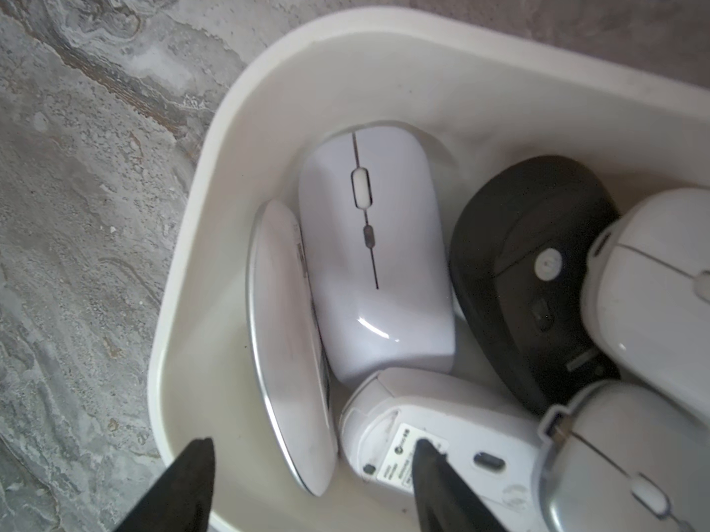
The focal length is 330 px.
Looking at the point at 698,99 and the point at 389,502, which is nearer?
the point at 698,99

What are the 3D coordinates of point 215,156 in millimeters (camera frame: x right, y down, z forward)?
(-41, -30, 93)

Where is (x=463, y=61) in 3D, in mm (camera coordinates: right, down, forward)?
(29, -53, 97)

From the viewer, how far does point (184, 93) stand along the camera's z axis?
157 millimetres

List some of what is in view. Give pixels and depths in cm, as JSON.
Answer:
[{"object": "upturned mouse", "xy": [475, 426], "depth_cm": 13.2}, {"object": "wheel mouse", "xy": [370, 262], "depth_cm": 13.8}, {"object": "storage box", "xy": [370, 29], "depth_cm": 9.0}, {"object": "slim white mouse", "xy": [283, 334], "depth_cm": 11.6}]

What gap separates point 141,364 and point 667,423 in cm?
23.0

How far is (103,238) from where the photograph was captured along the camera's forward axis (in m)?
0.171

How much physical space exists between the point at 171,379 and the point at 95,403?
129mm

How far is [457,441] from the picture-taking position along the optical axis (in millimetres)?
134

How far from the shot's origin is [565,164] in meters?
0.120

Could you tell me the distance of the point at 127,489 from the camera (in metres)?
0.194

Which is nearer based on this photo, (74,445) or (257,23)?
(257,23)

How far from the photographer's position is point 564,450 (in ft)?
0.368

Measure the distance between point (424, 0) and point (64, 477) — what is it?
326mm

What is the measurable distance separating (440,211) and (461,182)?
0.014 m

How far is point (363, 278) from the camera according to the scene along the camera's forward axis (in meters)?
0.139

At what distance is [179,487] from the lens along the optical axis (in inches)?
2.73

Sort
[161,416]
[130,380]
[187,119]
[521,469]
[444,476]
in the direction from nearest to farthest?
[444,476] → [161,416] → [521,469] → [187,119] → [130,380]
